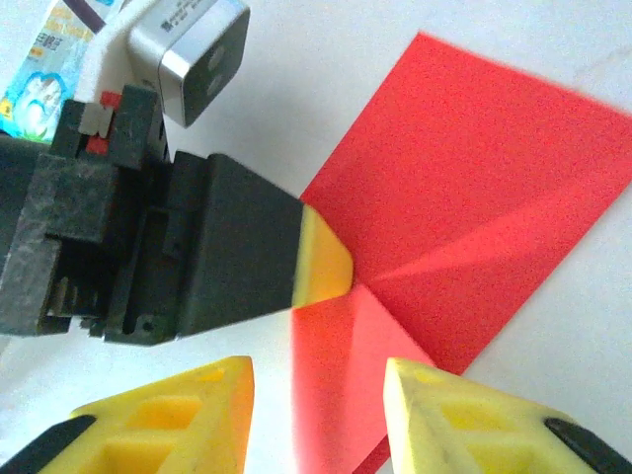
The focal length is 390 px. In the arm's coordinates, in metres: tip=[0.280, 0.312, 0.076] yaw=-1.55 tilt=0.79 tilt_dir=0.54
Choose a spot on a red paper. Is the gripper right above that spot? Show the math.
Red paper: pixel (475, 170)
Going straight down, the gripper lands at: (391, 354)
Error right in the image ≈ 0.034 m
Error up in the image ≈ 0.068 m
Image right, in the arm's axes = (cos(yaw), sin(yaw)) = (cos(-1.55), sin(-1.55)) = (0.021, -1.000)
Image up, in the arm's axes = (-sin(yaw), cos(yaw)) = (1.000, 0.021)
Move = error right × image right + error up × image up = 0.034 × (0.021, -1.000) + 0.068 × (1.000, 0.021) = (0.069, -0.033) m
New position = tip + move = (0.280, 0.312) + (0.069, -0.033) = (0.349, 0.279) m
Distance to move = √(0.069² + (-0.033)²) = 0.076 m
Lined up (within 0.02 m)? 0.076 ≥ 0.02, so no
